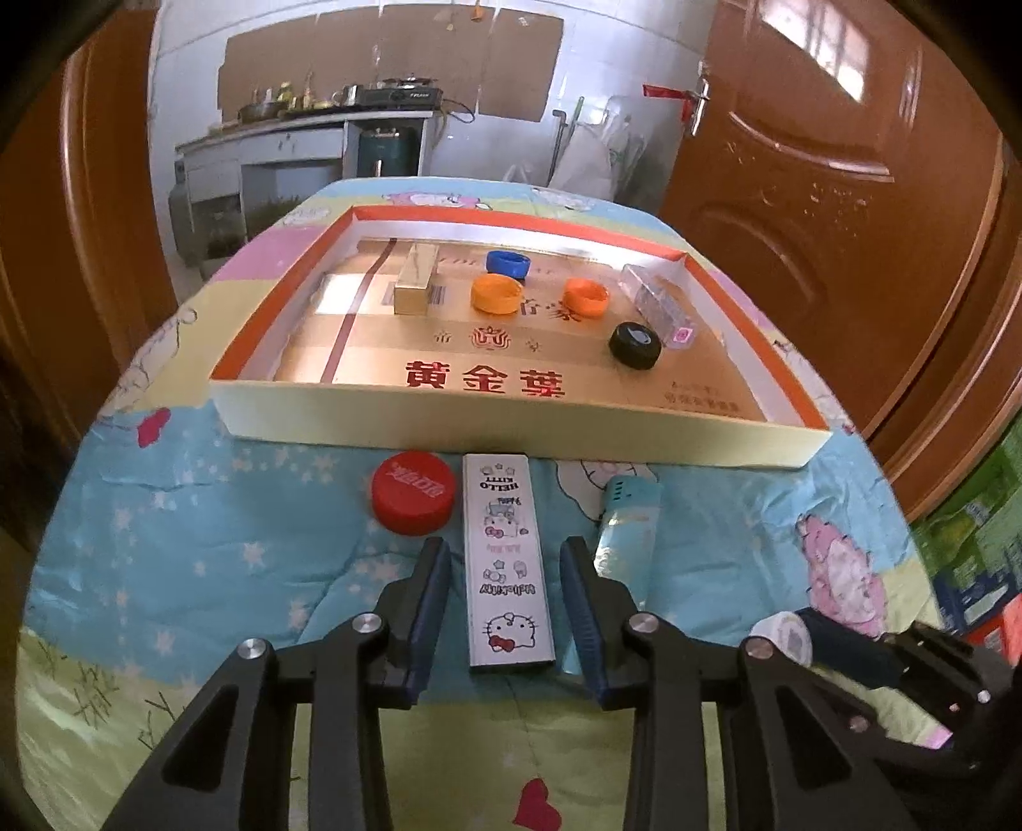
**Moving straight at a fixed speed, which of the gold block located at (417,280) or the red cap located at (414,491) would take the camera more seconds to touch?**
The gold block.

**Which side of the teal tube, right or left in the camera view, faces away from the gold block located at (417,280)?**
Right.

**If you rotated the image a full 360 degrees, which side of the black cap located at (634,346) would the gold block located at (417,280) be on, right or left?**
Left.

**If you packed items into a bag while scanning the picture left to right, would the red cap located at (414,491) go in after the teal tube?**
No.

